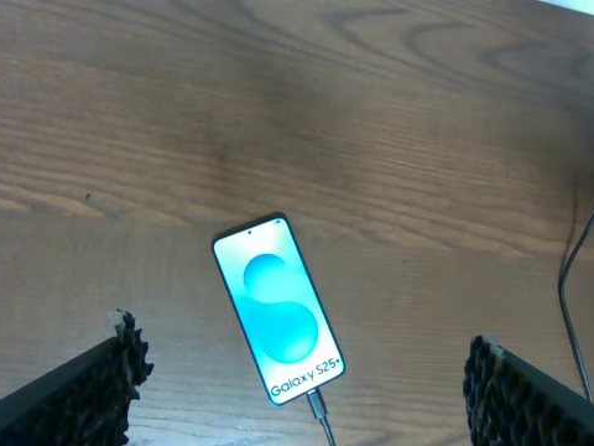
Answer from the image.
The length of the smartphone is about 161 millimetres.
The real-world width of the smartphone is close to 74 millimetres.
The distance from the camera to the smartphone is 364 millimetres.
